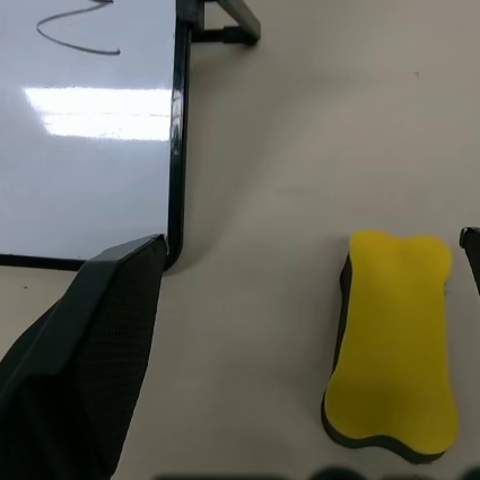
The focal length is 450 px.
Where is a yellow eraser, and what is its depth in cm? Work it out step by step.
Position in the image: (389, 400)
Edges: (385, 447), (416, 237)
Apparent span = √((416 − 385)² + (447 − 237)²) = 212 px
Real span ≈ 6.8 cm
Depth = focal length × real span ÷ apparent span = 450 × 6.8 ÷ 212 = 14.4 cm
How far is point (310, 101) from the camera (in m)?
0.198
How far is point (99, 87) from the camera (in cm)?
17.1
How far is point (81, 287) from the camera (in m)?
0.071
